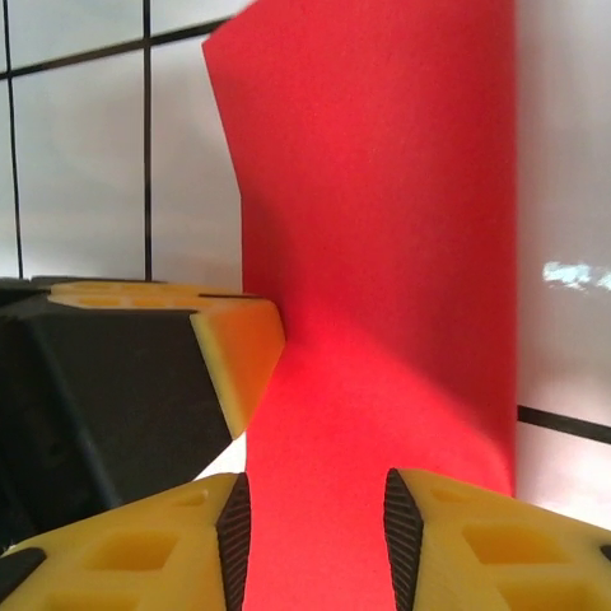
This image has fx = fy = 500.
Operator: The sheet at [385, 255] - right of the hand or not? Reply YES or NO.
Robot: YES
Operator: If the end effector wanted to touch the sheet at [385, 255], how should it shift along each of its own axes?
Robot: 0.018 m right, 0.027 m up, 0.056 m forward
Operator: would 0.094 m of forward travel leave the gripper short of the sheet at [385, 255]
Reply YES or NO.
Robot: NO
